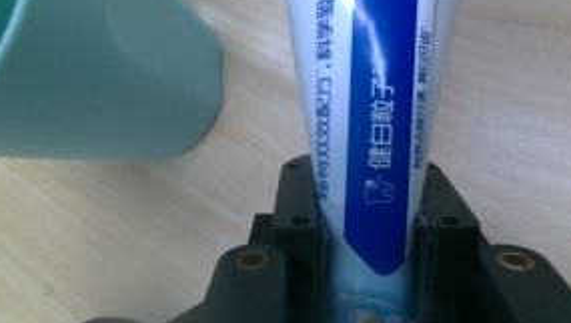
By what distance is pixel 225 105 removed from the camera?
0.634 feet

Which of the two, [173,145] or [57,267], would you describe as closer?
[173,145]

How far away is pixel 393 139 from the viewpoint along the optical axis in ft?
0.240

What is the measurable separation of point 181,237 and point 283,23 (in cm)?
10.3

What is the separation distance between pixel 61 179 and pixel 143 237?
5.8 centimetres

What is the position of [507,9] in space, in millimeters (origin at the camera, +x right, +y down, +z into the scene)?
(82, -56, 154)

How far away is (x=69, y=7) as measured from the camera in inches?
4.30

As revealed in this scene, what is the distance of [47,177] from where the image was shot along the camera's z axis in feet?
0.747

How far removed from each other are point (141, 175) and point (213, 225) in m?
0.045

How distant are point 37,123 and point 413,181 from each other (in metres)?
0.100

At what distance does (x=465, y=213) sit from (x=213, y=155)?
5.23 inches

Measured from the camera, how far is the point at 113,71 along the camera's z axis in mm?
129

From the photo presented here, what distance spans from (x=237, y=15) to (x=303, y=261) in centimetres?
14.9

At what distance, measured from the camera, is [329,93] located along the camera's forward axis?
7.4 cm

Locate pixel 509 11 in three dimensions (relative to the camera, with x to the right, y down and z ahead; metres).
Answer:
(0.082, -0.055, 0.154)

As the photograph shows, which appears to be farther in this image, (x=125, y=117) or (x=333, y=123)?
(x=125, y=117)

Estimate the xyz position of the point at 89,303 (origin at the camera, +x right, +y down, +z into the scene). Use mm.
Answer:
(-91, 66, 209)

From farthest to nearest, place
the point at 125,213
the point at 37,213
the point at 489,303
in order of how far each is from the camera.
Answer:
the point at 37,213, the point at 125,213, the point at 489,303

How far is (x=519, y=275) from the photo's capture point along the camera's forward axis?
6.5 centimetres

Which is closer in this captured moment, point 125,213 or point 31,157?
point 31,157

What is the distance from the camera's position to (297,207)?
0.264 feet

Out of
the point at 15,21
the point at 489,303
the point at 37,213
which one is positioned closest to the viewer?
the point at 489,303

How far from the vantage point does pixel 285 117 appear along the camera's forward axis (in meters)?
0.182
